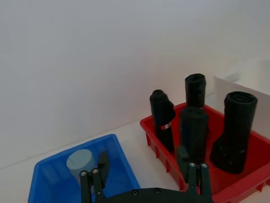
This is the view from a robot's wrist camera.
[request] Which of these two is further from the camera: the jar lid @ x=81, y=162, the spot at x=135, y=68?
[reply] I think the spot at x=135, y=68.
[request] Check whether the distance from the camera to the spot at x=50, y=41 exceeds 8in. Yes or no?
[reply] yes
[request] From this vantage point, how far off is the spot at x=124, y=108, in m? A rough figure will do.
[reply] It's roughly 0.50m from the lens.
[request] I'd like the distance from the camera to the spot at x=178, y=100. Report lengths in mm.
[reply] Approximately 570mm.
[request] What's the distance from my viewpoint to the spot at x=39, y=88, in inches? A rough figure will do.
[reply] It's about 15in away.
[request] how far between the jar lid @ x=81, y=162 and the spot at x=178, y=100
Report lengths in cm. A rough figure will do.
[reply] Around 38cm.
